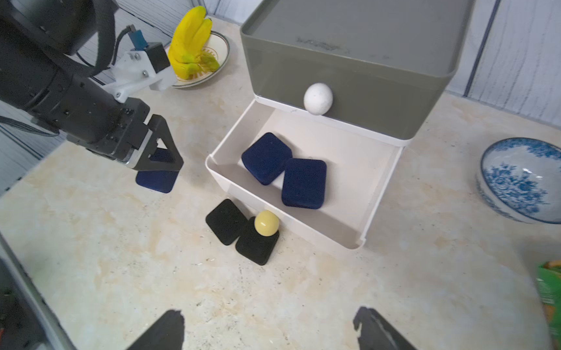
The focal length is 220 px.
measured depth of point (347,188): 28cm
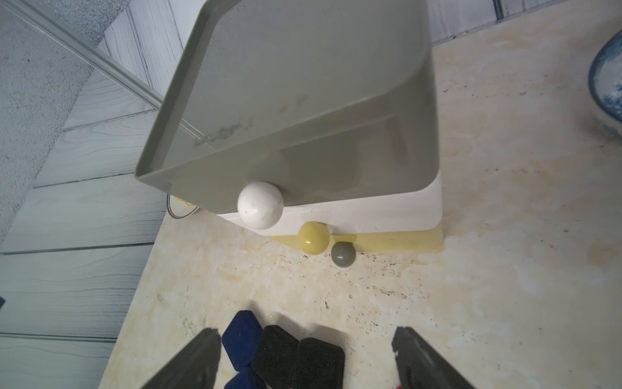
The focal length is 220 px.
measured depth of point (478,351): 19cm
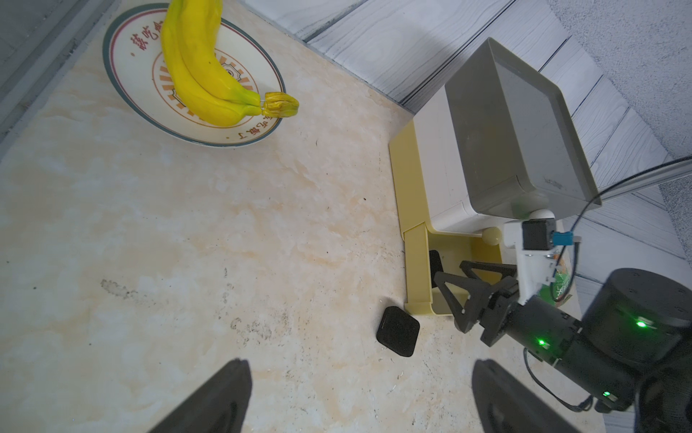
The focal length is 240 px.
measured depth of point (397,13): 41cm
